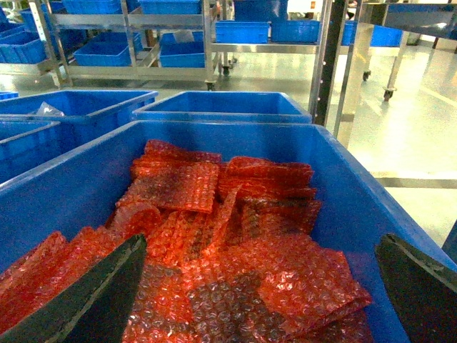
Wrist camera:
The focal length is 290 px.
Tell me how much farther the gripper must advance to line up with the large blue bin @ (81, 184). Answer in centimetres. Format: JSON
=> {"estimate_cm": 22.5}
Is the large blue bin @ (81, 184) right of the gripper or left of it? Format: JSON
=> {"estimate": "left"}
